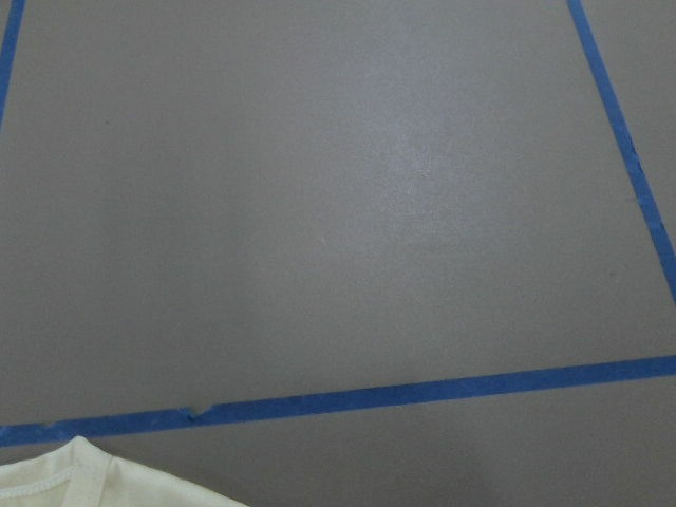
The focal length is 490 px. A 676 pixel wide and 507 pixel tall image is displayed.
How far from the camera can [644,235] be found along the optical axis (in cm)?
28.2

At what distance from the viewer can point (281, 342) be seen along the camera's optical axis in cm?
26.2

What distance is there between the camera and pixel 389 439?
243mm

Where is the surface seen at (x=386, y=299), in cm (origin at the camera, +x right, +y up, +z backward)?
(2.6, -2.6, -26.9)

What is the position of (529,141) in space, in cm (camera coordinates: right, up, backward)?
(11.9, 7.0, -30.6)

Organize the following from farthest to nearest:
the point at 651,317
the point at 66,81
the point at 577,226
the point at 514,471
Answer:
the point at 66,81, the point at 577,226, the point at 651,317, the point at 514,471

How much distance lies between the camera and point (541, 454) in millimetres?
239

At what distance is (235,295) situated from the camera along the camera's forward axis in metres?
0.272

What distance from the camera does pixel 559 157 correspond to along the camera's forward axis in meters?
0.302

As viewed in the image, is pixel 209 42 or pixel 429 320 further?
pixel 209 42

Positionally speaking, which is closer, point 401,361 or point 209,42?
point 401,361

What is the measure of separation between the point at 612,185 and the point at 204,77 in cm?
26.8

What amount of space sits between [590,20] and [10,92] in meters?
0.402

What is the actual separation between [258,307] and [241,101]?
0.461 ft

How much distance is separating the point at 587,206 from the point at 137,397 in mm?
273

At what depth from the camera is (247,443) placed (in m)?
0.243

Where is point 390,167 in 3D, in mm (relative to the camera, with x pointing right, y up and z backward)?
(31, 52, -301)

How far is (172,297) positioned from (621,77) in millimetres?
318

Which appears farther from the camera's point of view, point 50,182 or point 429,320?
point 50,182

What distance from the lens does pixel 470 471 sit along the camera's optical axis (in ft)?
0.778

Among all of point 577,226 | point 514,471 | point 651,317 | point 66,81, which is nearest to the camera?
point 514,471

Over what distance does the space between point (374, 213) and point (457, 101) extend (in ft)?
0.323

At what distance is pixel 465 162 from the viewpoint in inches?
11.87
